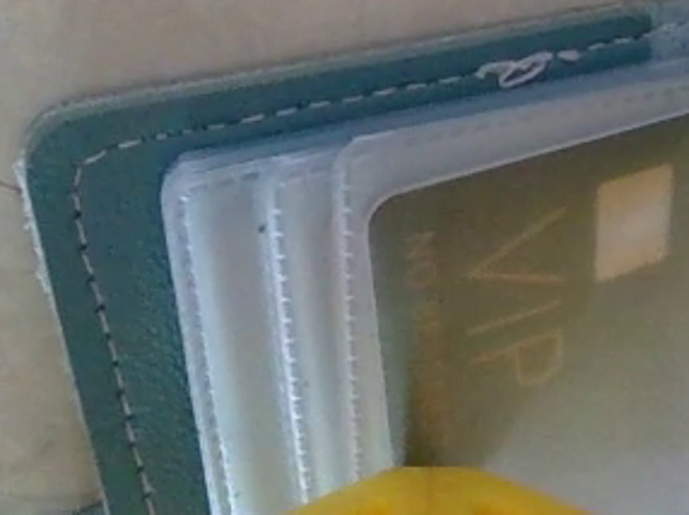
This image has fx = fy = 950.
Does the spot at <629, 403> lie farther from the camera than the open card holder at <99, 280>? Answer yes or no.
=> yes
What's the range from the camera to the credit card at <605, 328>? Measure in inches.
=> Maybe 3.8 inches.
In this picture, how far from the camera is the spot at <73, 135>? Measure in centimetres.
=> Somewhere near 7.6 centimetres.
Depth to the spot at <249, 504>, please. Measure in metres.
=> It's 0.092 metres away.
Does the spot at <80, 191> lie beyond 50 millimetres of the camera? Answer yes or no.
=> yes
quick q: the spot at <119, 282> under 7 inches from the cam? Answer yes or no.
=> yes
